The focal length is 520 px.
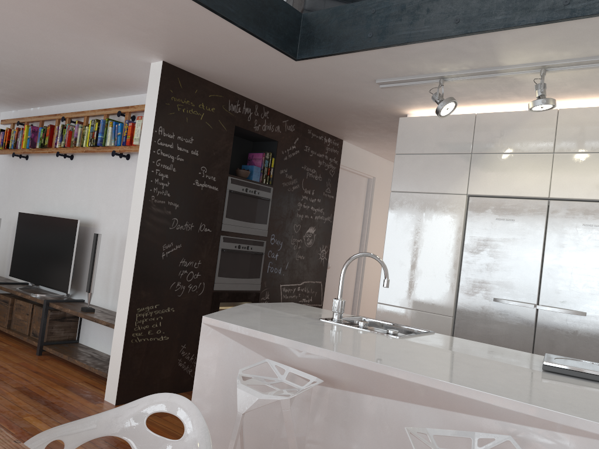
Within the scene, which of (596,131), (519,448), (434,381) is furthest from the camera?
(596,131)

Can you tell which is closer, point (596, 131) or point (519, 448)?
point (519, 448)

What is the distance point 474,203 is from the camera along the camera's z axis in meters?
3.84

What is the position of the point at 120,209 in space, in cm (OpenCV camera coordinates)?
(-167, -14, 484)

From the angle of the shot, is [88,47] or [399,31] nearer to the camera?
[399,31]

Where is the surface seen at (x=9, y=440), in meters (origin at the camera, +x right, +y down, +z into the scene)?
(-0.71, 0.53, 1.27)

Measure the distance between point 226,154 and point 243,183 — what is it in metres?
0.32

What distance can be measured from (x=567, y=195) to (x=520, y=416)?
7.16 feet

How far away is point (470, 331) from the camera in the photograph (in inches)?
148

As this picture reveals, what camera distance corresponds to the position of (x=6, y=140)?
6019 millimetres

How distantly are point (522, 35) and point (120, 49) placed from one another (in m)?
2.62

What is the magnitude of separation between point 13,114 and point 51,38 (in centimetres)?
333

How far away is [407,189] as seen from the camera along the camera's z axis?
4.16 metres

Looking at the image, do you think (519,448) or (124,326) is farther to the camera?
(124,326)

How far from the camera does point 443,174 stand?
399 centimetres

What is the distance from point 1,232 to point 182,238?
3.49m

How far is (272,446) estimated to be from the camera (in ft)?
7.95

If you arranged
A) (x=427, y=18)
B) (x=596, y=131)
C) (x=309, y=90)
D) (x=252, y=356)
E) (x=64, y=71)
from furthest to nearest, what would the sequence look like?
(x=64, y=71), (x=309, y=90), (x=596, y=131), (x=427, y=18), (x=252, y=356)

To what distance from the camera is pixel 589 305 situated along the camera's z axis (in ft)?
10.9

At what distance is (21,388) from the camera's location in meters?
3.80

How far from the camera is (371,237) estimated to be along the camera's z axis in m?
6.40

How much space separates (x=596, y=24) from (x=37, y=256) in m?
5.14

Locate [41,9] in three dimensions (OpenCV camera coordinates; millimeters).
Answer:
(-1548, -1292, 3109)
